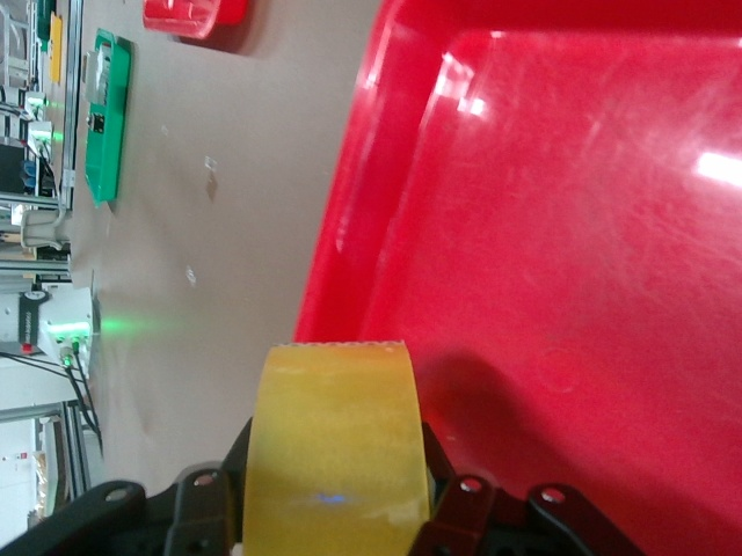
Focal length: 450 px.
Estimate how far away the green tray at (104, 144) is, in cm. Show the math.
Real size ≈ 31.8 cm
Edges: (99, 204), (114, 36)
Size in pixels = √((114 − 99)² + (204 − 36)²) = 169 px
Depth = focal length × real size ÷ size in pixels = 450 × 31.8 ÷ 169 = 84.7 cm
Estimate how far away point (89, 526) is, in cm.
9.8
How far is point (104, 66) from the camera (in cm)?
83.9
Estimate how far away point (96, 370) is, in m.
1.09
